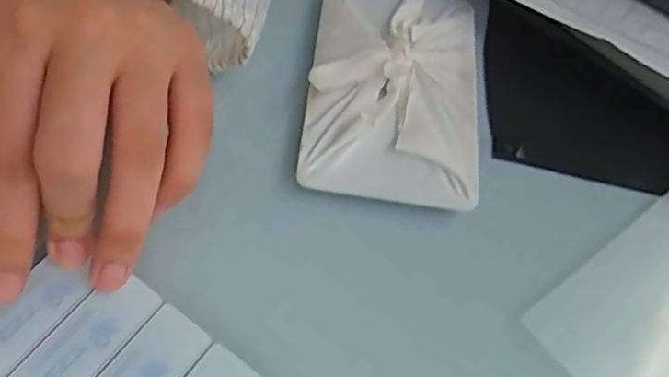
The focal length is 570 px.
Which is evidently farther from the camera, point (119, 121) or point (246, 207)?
point (246, 207)

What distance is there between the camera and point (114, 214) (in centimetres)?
17.5

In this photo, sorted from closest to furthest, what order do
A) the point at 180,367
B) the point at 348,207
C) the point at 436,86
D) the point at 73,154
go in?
1. the point at 73,154
2. the point at 180,367
3. the point at 348,207
4. the point at 436,86

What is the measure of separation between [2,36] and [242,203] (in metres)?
0.102

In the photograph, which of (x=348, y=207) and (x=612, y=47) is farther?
(x=612, y=47)

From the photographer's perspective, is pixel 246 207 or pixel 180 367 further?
pixel 246 207

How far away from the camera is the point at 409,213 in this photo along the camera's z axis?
8.75 inches

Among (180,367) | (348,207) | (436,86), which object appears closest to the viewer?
(180,367)

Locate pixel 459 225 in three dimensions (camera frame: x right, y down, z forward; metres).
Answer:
(0.047, 0.014, 0.223)

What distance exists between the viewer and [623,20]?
256 mm

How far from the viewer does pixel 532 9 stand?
261 mm

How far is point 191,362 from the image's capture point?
18.0 cm

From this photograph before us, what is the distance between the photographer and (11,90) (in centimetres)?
16.3

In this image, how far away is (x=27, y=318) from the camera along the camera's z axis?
7.09 inches

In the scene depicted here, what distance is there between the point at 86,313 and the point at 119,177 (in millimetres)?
50

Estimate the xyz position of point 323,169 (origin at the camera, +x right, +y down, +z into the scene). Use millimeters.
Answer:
(-5, -7, 221)

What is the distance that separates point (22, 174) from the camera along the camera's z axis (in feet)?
0.537

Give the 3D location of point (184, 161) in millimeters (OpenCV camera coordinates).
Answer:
(-51, -9, 190)

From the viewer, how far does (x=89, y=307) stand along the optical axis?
0.184 meters

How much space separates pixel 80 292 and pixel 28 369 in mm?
29

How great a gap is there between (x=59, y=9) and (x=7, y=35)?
1.7 cm

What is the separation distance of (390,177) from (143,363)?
113 mm

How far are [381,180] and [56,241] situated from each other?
4.71 inches
